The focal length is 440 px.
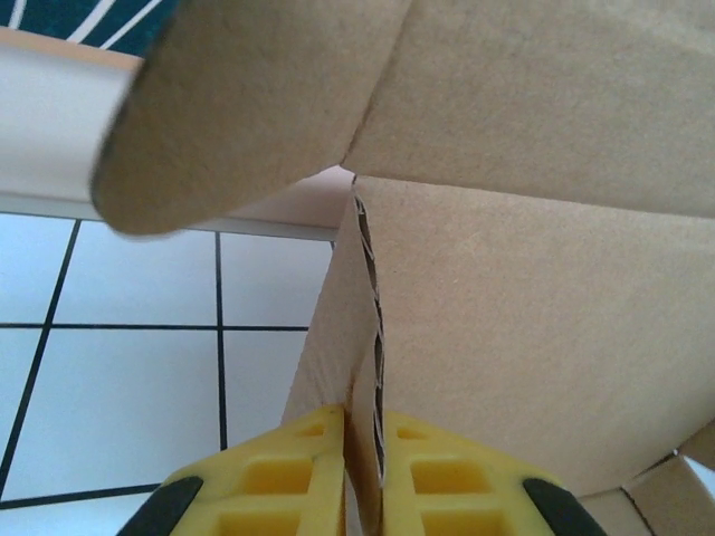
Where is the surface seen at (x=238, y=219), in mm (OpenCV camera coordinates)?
(-102, -44, 384)

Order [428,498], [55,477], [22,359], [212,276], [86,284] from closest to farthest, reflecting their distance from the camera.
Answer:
[428,498], [55,477], [22,359], [86,284], [212,276]

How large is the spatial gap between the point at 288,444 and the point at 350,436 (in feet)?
0.043

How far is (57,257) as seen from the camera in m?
0.297

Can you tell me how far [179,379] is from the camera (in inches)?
10.40

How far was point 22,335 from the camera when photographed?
0.253m

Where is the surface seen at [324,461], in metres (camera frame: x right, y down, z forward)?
(-0.005, 0.030, 0.069)

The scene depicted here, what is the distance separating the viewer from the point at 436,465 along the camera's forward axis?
7.1cm

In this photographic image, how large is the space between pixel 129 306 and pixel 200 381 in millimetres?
73

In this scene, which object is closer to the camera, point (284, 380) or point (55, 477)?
point (55, 477)

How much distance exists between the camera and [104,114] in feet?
1.037

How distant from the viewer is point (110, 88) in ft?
1.003

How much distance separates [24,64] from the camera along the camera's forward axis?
28.4 centimetres

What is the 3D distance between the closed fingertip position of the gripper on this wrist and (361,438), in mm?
18

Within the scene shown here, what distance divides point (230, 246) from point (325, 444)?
0.989 ft

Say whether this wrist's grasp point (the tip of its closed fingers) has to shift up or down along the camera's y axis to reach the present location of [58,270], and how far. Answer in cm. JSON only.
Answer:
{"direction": "up", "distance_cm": 3.4}

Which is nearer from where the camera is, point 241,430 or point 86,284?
point 241,430

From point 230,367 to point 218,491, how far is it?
0.752 ft

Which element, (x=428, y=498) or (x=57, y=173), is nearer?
(x=428, y=498)

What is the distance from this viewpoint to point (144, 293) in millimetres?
299

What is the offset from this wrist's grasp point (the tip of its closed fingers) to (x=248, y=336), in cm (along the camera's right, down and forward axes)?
(-7.4, 1.1, 20.7)

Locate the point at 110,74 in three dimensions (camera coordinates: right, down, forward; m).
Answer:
(-0.168, -0.134, 0.299)

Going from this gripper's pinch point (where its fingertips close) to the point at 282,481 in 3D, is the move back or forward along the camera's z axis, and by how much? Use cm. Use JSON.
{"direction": "back", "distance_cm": 2.1}

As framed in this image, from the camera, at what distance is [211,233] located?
360mm

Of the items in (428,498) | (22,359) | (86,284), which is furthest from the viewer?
(86,284)

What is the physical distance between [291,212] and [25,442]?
256mm

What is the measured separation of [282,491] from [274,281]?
0.278m
